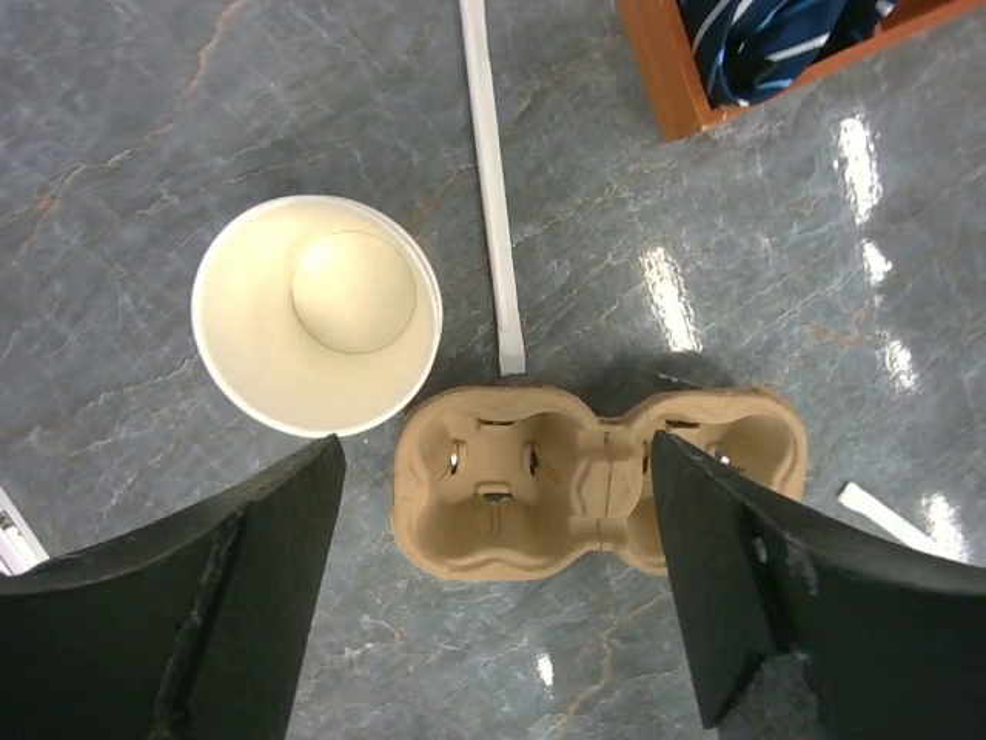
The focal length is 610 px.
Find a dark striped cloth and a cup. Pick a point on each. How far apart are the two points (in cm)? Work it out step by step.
Dark striped cloth: at (751, 45), depth ≈ 26.9 cm
Cup: at (316, 299), depth ≈ 30.3 cm
Difference across the image ≈ 23.3 cm
Depth difference = 30.3 - 26.9 = 3.4 cm
Distance = √(difference across the image² + depth difference²) = √(23.3² + 3.4²) = 23.5 cm
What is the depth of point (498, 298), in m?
0.325
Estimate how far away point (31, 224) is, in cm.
29.8
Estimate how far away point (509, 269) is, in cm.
32.3
